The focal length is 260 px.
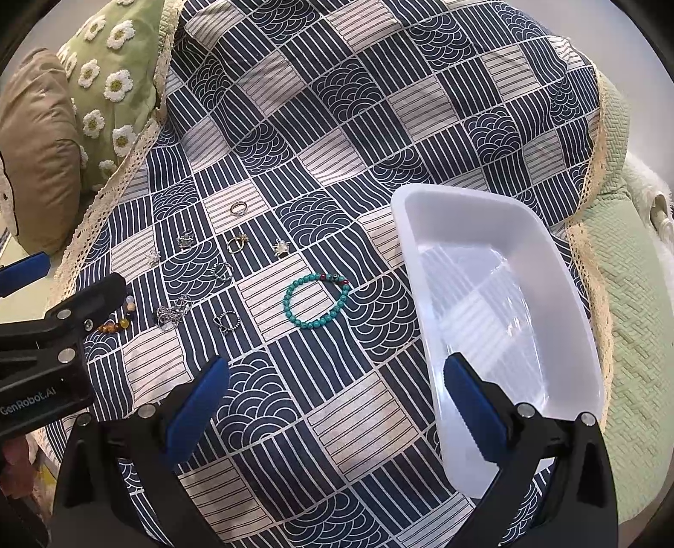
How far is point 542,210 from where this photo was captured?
12.65 inches

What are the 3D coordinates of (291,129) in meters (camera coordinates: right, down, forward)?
(-0.064, -0.207, 0.331)

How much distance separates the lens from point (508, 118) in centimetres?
25.4

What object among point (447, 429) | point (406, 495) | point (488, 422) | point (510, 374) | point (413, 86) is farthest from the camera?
point (413, 86)

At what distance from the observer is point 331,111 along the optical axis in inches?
12.08

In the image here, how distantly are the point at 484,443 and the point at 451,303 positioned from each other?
20.9cm

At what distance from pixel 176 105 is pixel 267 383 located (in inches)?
16.11

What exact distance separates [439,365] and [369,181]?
0.27m

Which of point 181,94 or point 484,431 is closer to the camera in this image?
point 484,431

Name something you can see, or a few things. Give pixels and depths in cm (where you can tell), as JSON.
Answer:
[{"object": "gold band", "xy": [238, 207]}, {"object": "turquoise bead bracelet", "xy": [316, 300]}, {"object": "white plastic tray", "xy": [497, 312], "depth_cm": 26.1}]

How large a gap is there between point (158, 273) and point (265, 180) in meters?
0.19

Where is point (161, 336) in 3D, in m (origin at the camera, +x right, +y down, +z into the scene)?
(-0.175, 0.062, 0.215)

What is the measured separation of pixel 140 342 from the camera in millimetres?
206

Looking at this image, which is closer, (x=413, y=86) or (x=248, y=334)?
(x=248, y=334)

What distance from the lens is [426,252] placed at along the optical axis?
29.1 cm

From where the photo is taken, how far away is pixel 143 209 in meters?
0.30

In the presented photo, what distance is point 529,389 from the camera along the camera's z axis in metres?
0.21

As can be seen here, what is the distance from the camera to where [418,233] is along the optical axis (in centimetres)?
28.5
